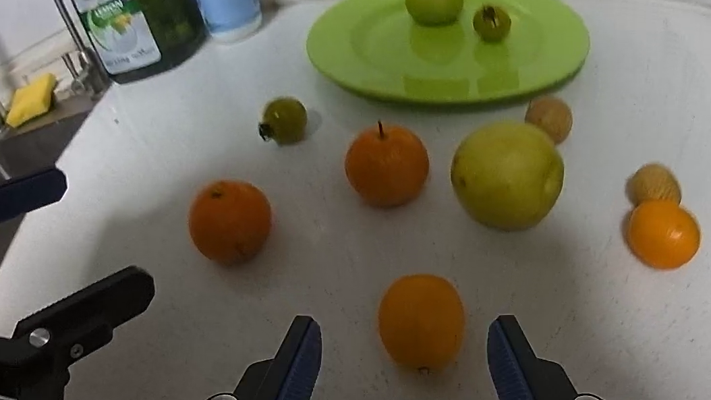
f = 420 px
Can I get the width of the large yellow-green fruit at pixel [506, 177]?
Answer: around 50 mm
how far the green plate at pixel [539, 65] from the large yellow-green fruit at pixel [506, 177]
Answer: around 141 mm
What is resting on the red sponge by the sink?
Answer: The sponge by the sink is yellow, not red, and nothing can be seen resting on it.
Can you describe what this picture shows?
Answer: A gripper is over a pale countertop scattered with orange and green fruits and two brown, nut-like items, with a plate, bottles and a sink behind them.
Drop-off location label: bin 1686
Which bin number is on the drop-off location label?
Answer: The drop-off location label says bin 1686.
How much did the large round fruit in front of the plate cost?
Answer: I can't tell its price from the photo.
